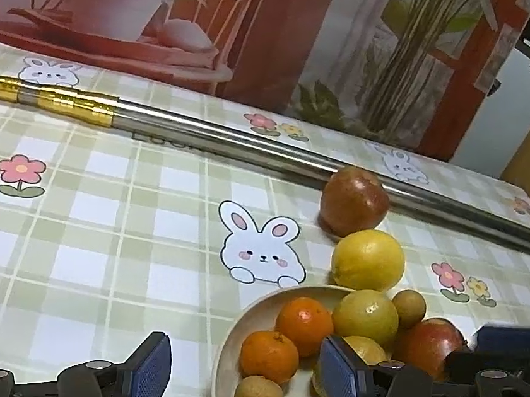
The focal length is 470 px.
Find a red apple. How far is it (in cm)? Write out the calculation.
Location: (354, 199)
Opposite edges: (334, 235), (371, 173)
Size in pixels = √((371 − 334)² + (235 − 173)²) = 72 px
Real size ≈ 6.5 cm
Depth = focal length × real size / size in pixels = 470 × 6.5 / 72 = 42.4 cm
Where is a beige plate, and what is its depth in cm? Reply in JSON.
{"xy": [222, 362], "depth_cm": 25.3}
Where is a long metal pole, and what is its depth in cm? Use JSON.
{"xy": [227, 141], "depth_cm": 44.8}
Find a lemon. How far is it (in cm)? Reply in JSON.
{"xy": [367, 259], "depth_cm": 34.0}
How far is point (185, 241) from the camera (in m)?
0.35
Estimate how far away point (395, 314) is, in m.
0.30
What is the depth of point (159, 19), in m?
0.66
